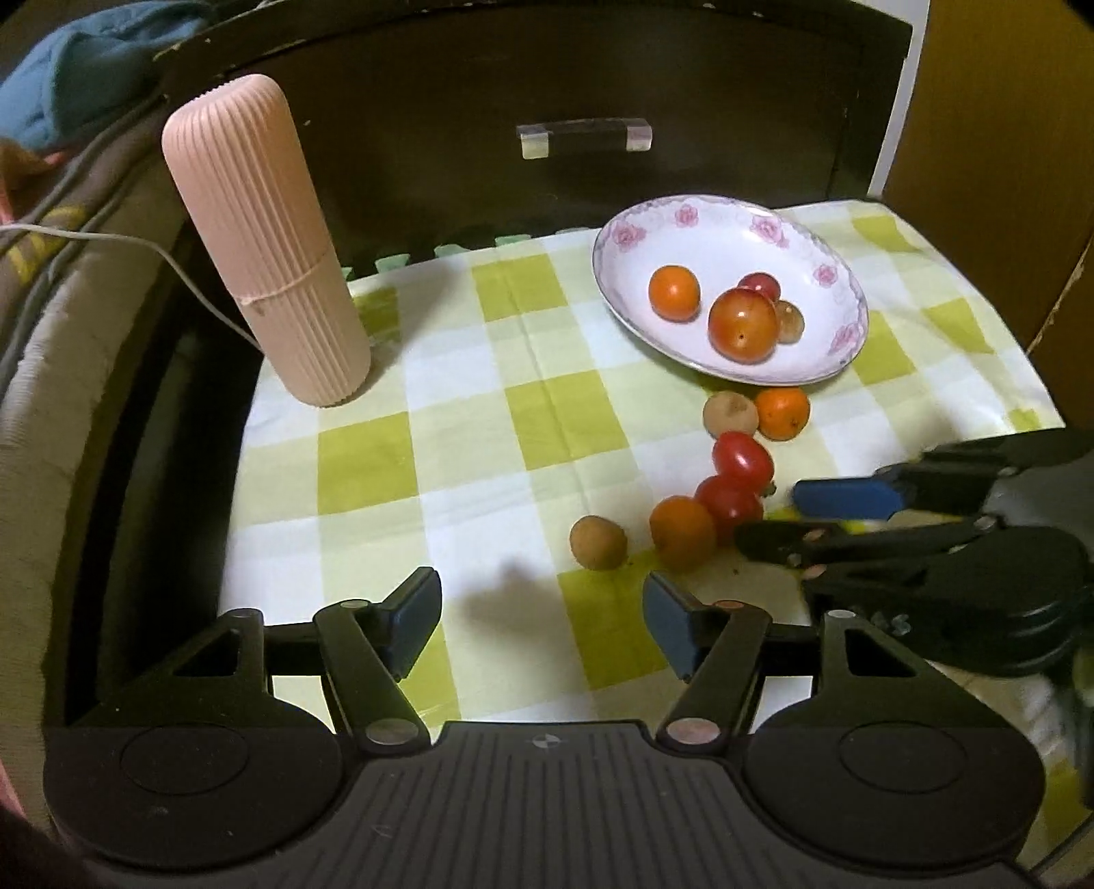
Dragging both straight at the camera, does the red tomato located at x=742, y=458 reach it after the ribbed pink cylinder located at x=233, y=155?
(1) yes
(2) no
=> (1)
Reading the image from its left edge, does the ribbed pink cylinder located at x=233, y=155 come later than the red tomato located at x=742, y=458?
(1) yes
(2) no
=> (2)
If the red tomato located at x=742, y=458 must leave the photo by the nearest side, which way does it travel, left or right?
(1) left
(2) right
=> (2)
If a wiper moved leftward across the whole photo, which would it pass later, the brown fruit located at x=598, y=541 or the ribbed pink cylinder located at x=233, y=155?
(1) the ribbed pink cylinder
(2) the brown fruit
=> (1)
Rejecting the object shown lower in the frame, which of the brown fruit located at x=598, y=541 or the ribbed pink cylinder located at x=233, y=155 would be chosen?
(1) the ribbed pink cylinder
(2) the brown fruit
=> (1)
